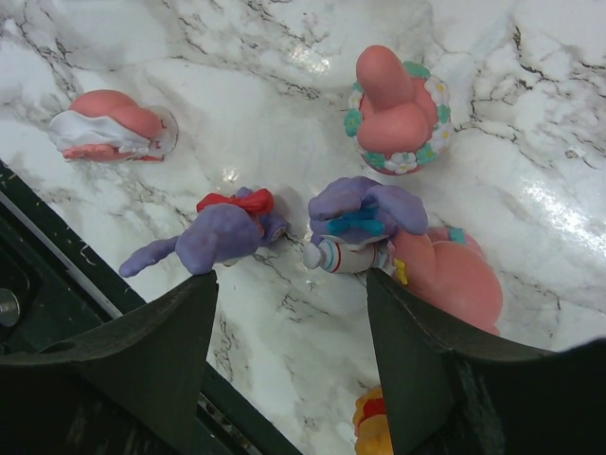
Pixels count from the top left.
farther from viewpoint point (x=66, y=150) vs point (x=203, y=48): Point (x=203, y=48)
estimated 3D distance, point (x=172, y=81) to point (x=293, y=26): 8 cm
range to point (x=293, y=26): 20 cm
